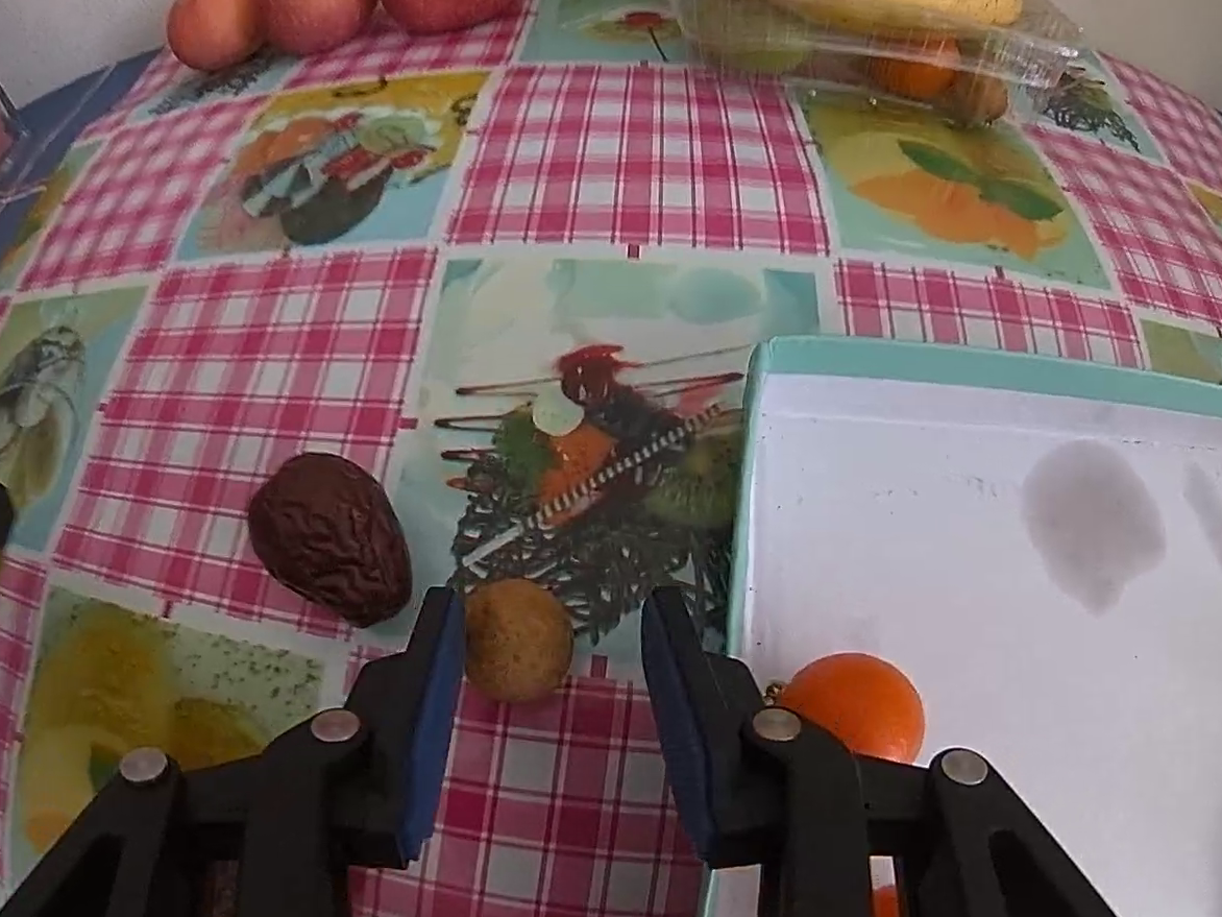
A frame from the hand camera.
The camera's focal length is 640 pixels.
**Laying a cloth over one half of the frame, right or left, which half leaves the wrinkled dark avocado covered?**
left

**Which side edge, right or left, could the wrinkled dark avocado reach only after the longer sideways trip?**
right

